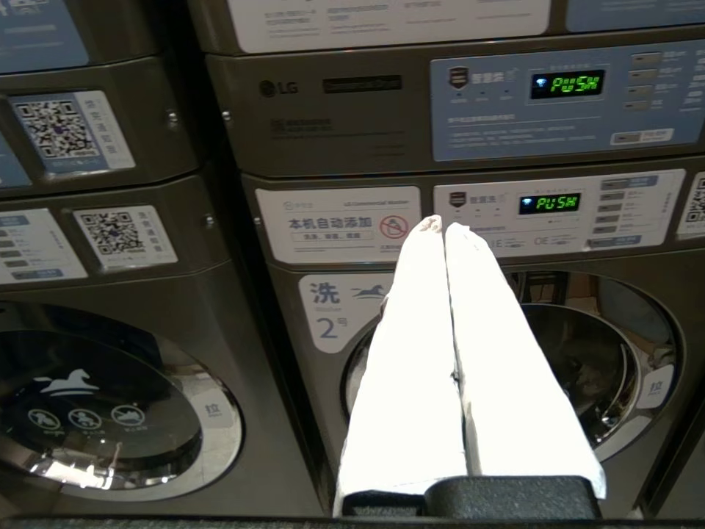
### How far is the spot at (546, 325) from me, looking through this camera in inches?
The camera is separated from the spot at (546, 325) by 27.6 inches.

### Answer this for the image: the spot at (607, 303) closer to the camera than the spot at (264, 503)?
Yes.

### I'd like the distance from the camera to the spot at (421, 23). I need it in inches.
The range from the camera to the spot at (421, 23) is 17.4 inches.

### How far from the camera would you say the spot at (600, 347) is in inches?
Seen from the camera, the spot at (600, 347) lies at a depth of 28.2 inches.

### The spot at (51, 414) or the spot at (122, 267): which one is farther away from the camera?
Of the spot at (51, 414) and the spot at (122, 267), the more remote from the camera is the spot at (51, 414).

